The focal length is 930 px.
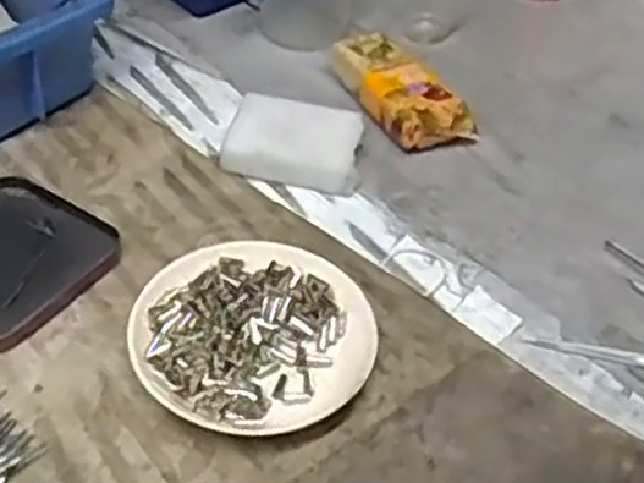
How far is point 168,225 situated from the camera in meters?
0.536

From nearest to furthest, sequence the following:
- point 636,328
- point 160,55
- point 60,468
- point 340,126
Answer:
point 60,468 → point 636,328 → point 340,126 → point 160,55

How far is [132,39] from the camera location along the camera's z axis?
66.5cm

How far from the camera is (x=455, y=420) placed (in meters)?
0.443

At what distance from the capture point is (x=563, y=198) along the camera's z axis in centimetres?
56.7

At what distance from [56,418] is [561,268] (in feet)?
0.924

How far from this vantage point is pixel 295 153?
21.96 inches

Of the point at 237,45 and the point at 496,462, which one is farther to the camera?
the point at 237,45

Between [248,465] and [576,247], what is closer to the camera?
[248,465]

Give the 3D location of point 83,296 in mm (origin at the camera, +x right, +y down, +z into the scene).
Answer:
(-127, 29, 493)

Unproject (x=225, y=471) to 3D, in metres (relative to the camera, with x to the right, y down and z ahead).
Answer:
(-0.044, 0.104, 0.420)

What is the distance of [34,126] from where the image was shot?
0.590 metres

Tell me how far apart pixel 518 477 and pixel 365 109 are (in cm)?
28.3

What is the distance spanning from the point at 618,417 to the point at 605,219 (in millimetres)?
142

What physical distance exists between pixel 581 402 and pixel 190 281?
0.205 m

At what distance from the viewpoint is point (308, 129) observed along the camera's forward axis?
57.5 centimetres

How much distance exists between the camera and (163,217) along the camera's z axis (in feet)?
1.775

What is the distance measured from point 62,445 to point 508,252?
264 mm

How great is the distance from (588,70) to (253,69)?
9.54 inches

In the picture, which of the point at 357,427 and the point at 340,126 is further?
the point at 340,126

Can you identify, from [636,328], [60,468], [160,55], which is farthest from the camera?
[160,55]

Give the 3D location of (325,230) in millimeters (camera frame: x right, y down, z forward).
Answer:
(2, -6, 539)

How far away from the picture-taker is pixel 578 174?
23.05 inches
